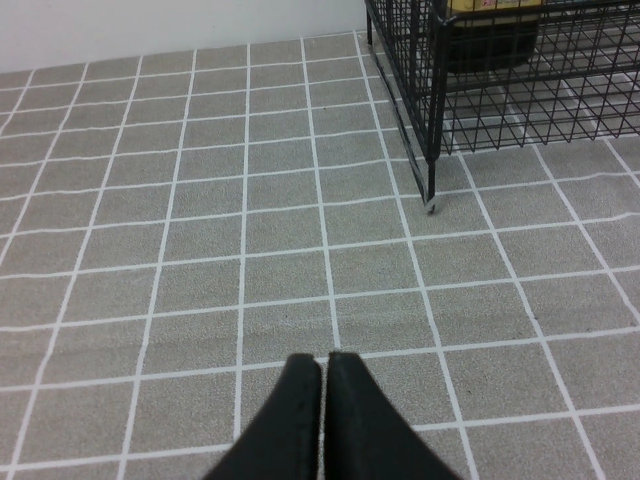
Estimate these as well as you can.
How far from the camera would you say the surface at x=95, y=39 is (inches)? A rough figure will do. 21 in
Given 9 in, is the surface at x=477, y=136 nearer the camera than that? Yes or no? no
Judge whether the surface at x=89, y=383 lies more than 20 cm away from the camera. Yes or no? yes
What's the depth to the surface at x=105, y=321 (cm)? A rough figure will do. 32 cm
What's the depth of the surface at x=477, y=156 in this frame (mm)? 411 mm
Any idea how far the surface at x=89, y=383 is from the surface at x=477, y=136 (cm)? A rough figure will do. 30 cm
